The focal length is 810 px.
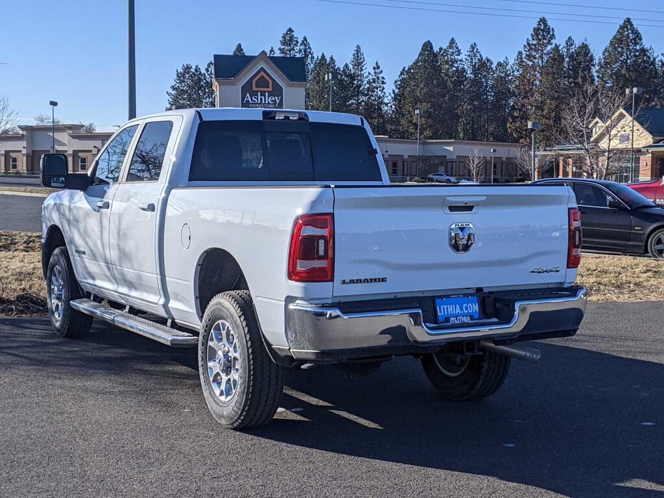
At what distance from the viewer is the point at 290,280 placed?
4797 mm

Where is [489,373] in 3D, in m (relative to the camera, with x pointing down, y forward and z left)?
(0.95, 6.19, -1.21)

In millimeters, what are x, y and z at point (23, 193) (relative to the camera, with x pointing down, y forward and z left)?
(-3027, 44062, 16833)

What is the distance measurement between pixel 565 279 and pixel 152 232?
315cm

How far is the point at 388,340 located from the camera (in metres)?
4.84

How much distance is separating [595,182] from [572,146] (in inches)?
1451

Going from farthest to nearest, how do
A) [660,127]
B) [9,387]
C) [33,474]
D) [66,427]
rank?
1. [660,127]
2. [9,387]
3. [66,427]
4. [33,474]

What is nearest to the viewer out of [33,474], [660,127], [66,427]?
[33,474]

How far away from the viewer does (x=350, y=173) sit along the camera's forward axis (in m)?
7.33

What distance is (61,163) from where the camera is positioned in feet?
26.0

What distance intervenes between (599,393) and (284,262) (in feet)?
10.6

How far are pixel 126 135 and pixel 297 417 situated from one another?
340 cm

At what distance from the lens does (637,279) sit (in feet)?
41.3

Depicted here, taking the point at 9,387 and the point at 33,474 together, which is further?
the point at 9,387

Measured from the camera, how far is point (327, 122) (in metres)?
7.36

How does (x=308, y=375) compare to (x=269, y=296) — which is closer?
(x=269, y=296)

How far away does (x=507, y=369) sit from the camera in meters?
6.27

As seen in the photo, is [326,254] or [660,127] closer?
[326,254]

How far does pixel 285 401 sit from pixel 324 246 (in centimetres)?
199

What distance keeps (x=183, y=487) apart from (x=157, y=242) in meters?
2.36

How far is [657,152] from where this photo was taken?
57.0 meters

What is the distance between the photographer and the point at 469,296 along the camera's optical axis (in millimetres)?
5238

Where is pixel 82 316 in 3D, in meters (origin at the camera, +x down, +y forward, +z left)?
(0.68, 8.20, 2.53)
